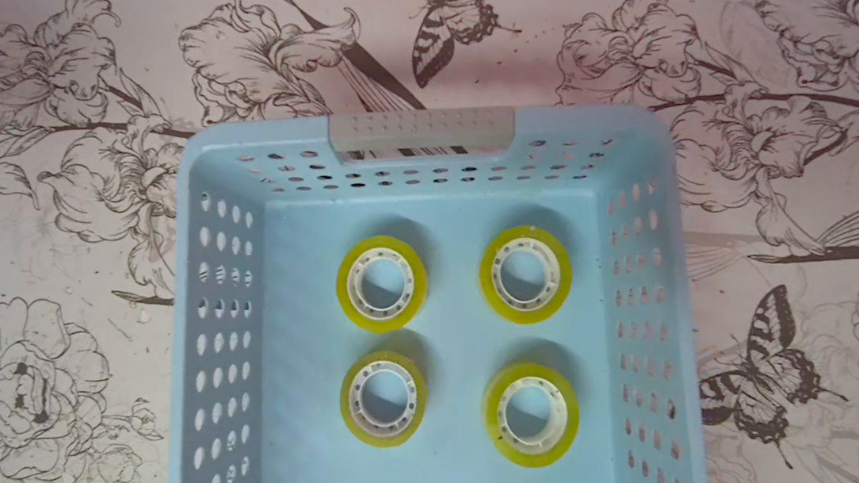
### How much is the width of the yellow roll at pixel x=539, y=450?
Best guess: 2 inches.

